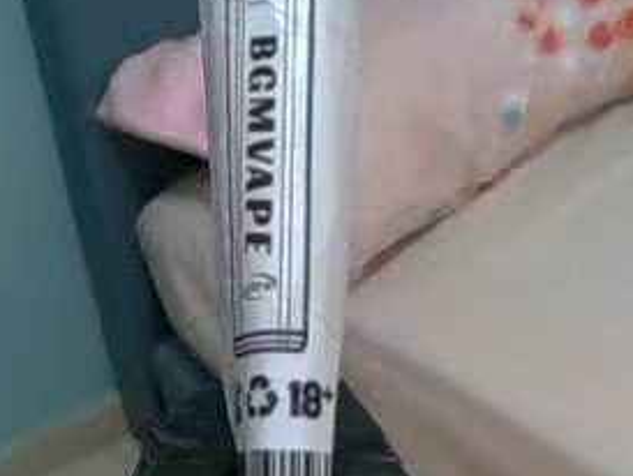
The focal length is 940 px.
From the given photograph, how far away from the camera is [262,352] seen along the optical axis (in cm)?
8.0

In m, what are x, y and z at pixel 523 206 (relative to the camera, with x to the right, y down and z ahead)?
(0.177, -0.026, 0.870)

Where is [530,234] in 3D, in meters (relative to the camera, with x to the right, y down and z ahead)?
(0.176, -0.002, 0.833)

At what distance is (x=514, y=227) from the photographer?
33.18 inches

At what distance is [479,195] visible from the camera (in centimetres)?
89.2

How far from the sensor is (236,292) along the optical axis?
3.22 inches

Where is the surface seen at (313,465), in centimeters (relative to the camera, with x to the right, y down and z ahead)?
(0.0, 1.9, 7.7)

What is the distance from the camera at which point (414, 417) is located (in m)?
0.695

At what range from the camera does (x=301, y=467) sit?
0.250 feet

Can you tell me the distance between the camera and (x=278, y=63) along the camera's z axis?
0.086 meters

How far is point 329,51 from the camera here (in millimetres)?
88

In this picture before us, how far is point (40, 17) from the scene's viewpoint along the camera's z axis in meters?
0.958

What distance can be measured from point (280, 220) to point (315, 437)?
19mm

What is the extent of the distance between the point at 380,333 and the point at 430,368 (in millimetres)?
57

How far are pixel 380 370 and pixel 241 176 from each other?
0.650 m

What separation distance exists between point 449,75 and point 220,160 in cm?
79.5

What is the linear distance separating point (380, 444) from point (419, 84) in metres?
0.772

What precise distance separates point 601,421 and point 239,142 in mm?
601
